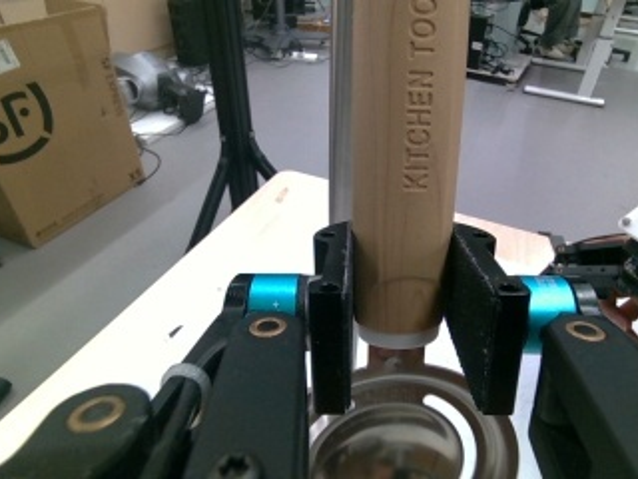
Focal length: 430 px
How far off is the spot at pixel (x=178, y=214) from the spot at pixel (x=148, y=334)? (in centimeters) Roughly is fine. 125 centimeters
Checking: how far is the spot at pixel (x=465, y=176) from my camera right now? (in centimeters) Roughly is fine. 195 centimeters
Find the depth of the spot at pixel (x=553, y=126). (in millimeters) 2400 millimeters
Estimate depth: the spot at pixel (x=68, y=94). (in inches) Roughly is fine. 57 inches
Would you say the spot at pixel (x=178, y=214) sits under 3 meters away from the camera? Yep
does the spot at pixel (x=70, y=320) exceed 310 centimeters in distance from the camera Nope
